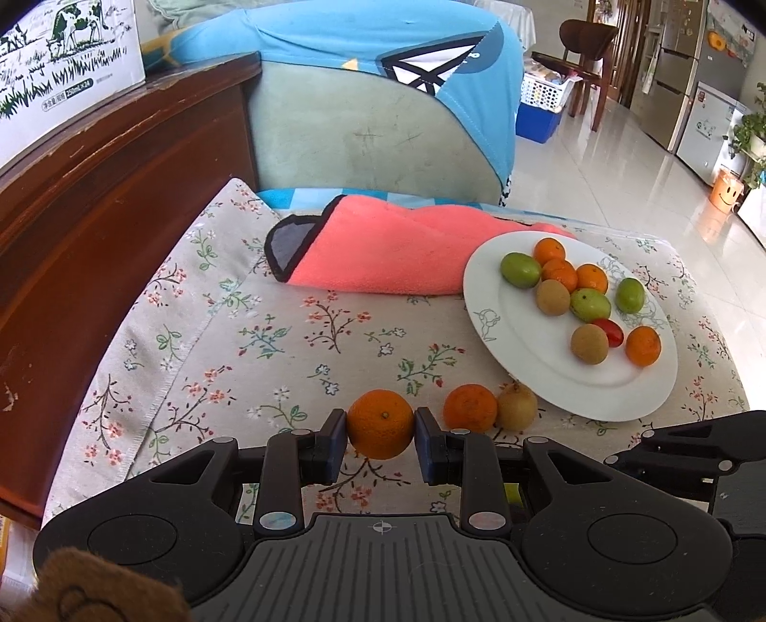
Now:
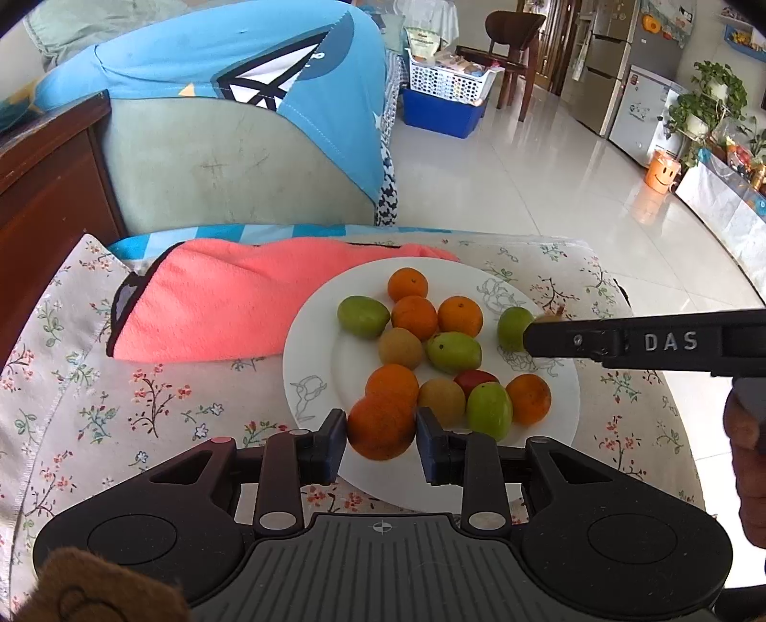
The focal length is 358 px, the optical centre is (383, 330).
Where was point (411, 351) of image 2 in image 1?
[565, 298]
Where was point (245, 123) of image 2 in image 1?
[404, 101]
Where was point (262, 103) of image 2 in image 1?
[422, 87]
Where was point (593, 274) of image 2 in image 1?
[677, 268]
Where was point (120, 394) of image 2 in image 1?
[291, 316]
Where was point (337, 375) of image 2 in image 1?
[505, 312]
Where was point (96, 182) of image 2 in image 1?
[243, 133]
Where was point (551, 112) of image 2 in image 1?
[621, 123]
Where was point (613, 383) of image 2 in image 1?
[696, 352]
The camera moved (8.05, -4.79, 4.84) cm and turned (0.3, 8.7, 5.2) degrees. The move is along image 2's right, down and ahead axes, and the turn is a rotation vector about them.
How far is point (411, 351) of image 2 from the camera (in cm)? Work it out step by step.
Same point in image 1: (565, 298)
Lens distortion: too large to triangulate
Depth by eye ~ 22.4 cm
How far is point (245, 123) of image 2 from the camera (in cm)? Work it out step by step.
Same point in image 1: (404, 101)
Lens distortion: too large to triangulate
Depth by eye ~ 28.0 cm
